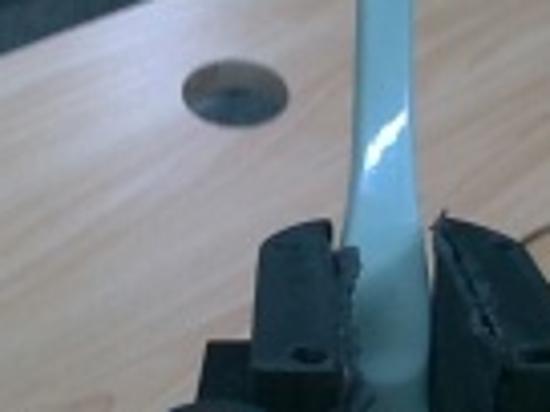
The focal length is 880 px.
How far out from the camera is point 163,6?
45.6cm

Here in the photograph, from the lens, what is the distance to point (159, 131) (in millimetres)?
388

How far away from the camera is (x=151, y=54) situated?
427mm

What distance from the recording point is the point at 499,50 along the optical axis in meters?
0.449

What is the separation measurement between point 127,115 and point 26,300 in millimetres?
108

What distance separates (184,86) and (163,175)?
60mm

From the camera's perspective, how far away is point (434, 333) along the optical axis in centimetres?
9.6

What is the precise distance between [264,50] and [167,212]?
11.7cm

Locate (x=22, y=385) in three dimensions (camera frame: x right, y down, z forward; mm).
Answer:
(-85, 61, 296)

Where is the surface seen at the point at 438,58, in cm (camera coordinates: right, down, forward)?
(8.2, -7.3, 44.1)

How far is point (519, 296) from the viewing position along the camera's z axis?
0.086 metres

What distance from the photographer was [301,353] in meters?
0.079

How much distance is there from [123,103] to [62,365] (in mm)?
141

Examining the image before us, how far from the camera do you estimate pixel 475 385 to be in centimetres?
8.1

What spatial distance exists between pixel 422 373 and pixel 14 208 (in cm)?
28.2

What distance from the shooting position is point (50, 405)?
0.292 m

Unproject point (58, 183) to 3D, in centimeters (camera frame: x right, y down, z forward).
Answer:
(-8.8, -0.9, 36.2)

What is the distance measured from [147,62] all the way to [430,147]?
140mm
